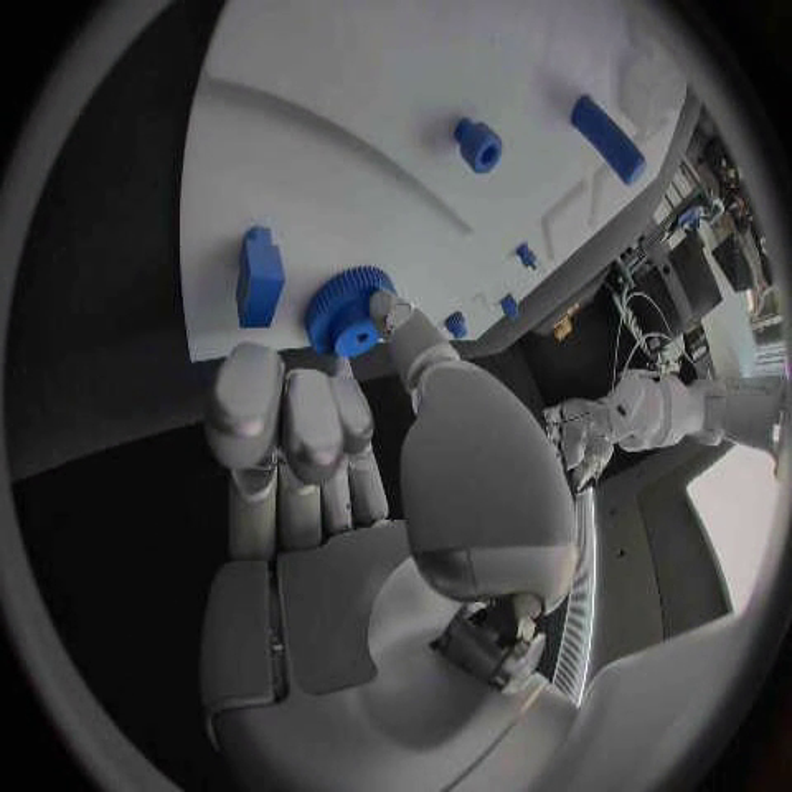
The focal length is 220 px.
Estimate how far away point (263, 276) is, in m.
0.060
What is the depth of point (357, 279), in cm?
11.2
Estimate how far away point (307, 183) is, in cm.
6.3
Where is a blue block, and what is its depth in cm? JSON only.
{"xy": [258, 273], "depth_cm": 6.0}
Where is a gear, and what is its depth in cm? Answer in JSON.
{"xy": [350, 312], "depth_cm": 11.8}
